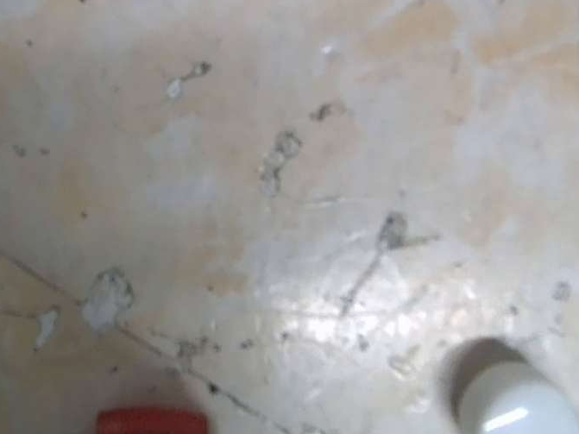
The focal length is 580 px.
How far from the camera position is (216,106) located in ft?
0.268

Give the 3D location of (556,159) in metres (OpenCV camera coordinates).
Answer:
(0.039, -0.009, 0.097)

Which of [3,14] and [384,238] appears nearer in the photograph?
[3,14]

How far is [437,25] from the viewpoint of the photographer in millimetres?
86

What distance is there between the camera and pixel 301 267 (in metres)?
0.092

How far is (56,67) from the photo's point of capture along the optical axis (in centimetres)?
7.5

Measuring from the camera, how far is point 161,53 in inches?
3.06

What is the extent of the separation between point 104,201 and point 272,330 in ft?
0.106

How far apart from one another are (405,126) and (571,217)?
0.030 metres

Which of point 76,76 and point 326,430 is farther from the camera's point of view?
point 326,430

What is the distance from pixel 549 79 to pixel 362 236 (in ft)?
0.113

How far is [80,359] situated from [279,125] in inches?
1.78

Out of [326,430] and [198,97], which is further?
[326,430]

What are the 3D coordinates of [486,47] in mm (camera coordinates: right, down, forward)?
(27, -23, 89)

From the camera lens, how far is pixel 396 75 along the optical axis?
87mm

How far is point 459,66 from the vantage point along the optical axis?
89 millimetres

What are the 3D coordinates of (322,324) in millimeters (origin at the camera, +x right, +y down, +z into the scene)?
(4, 15, 96)

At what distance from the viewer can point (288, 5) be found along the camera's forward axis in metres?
0.080

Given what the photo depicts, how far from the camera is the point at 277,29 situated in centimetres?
8.1

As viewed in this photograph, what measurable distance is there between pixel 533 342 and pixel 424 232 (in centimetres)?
2.6
